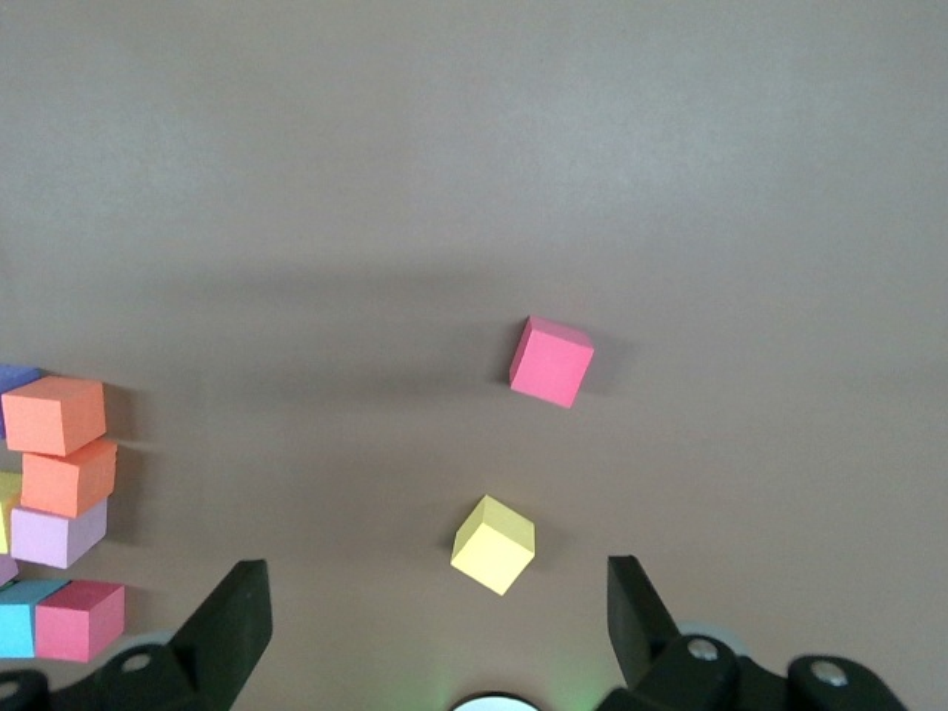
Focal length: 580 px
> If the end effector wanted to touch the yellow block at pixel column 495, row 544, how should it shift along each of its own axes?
It's 0.032 m right, 0.171 m down and 0.387 m forward in the gripper's frame.
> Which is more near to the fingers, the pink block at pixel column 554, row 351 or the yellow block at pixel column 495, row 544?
I'd say the pink block.
